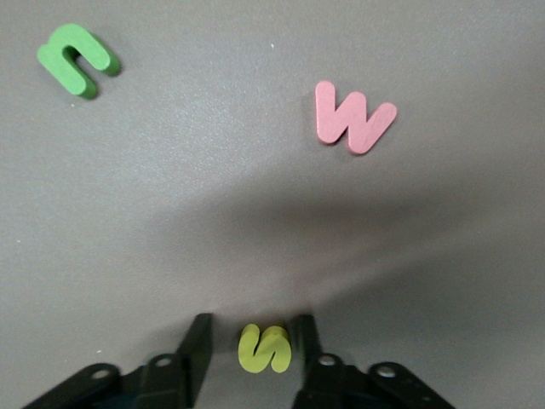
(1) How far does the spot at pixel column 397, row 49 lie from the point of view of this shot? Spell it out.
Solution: Fourteen centimetres.
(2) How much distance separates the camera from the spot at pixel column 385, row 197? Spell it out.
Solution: Fifteen centimetres.
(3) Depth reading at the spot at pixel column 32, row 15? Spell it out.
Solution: Fourteen centimetres.
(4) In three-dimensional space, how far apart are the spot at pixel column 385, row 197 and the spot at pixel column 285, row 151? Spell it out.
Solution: Five centimetres.
